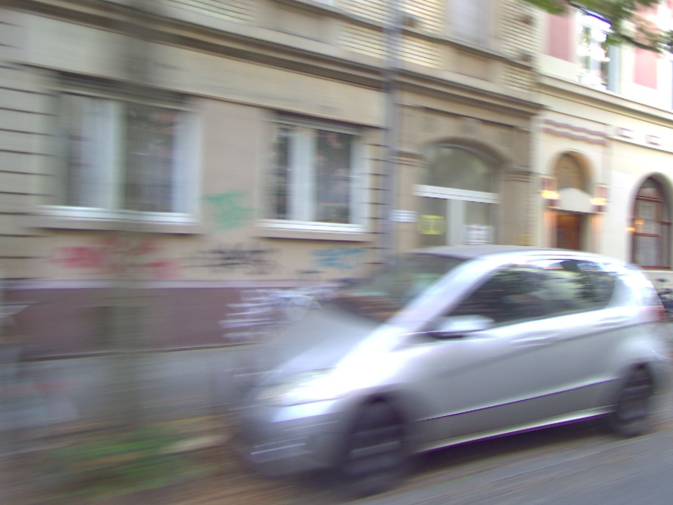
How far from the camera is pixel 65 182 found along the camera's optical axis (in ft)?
23.7

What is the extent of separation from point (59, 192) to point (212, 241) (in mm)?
1981

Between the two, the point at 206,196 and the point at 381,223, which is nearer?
the point at 206,196

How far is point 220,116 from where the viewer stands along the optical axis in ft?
24.2

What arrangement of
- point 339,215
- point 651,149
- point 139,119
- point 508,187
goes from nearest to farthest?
point 139,119
point 339,215
point 508,187
point 651,149

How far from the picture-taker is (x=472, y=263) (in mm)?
3642

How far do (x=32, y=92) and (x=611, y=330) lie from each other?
6920 mm

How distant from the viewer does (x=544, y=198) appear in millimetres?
10041

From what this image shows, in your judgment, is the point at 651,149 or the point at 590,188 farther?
the point at 651,149

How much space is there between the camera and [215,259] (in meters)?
7.42

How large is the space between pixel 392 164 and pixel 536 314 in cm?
508

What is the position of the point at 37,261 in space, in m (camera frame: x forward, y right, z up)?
(6.57, -3.60, -0.10)

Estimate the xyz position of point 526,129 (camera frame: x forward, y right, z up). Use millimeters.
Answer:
(9684, 3841, 2387)

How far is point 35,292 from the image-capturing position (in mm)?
6476

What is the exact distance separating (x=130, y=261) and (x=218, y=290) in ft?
12.7

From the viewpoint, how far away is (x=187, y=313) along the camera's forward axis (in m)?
7.16

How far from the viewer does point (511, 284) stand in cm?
424

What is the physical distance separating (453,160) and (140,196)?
9379mm

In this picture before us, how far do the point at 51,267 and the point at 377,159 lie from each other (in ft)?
15.8

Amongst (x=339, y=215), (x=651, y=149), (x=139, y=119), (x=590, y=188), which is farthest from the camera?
(x=651, y=149)

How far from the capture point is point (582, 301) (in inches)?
153

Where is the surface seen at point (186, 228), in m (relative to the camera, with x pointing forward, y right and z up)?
(7.29, -2.07, 0.31)

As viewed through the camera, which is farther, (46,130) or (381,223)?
(381,223)
